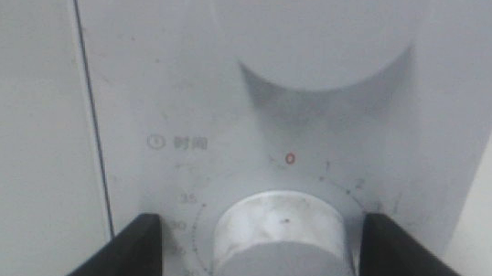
Report fingertip-to-timer knob range. I need it in cm.
1.5cm
